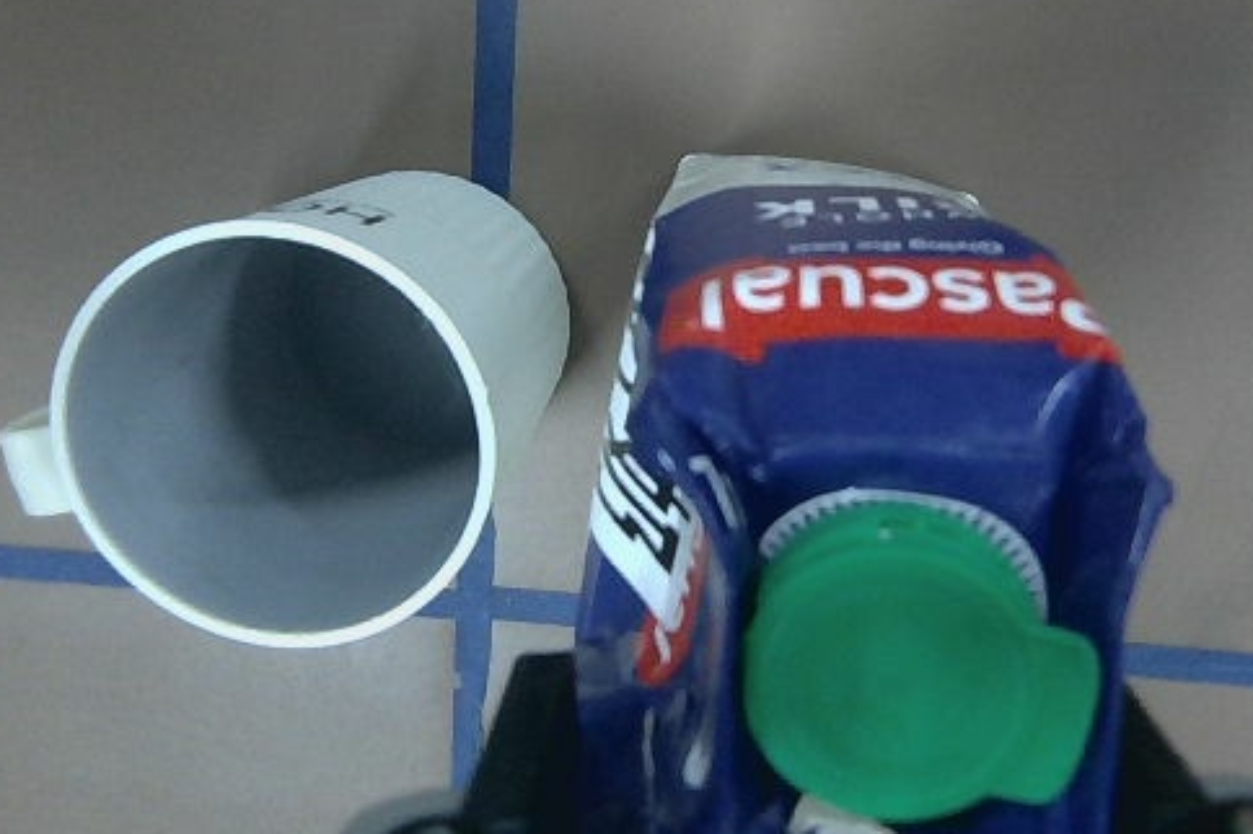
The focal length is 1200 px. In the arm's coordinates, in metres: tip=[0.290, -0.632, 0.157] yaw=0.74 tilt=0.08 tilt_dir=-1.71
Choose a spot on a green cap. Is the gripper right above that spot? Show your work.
Green cap: pixel (920, 677)
Where the gripper would land: (808, 716)
Error right in the image: about 0.011 m
Error up in the image: about 0.027 m
Image right, in the arm's axes = (cos(yaw), sin(yaw)) = (cos(0.74), sin(0.74)) = (0.738, 0.674)
Image up, in the arm's axes = (-sin(yaw), cos(yaw)) = (-0.674, 0.738)
Move = error right * image right + error up * image up = 0.011 * (0.738, 0.674) + 0.027 * (-0.674, 0.738) = (-0.010, 0.027) m
Goal = tip + move = (0.290, -0.632) + (-0.010, 0.027) = (0.280, -0.605) m
Length of the move = sqrt((-0.010)^2 + 0.027^2) = 0.029 m
Lined up (within 0.02 m)? 0.029 >= 0.02, so no
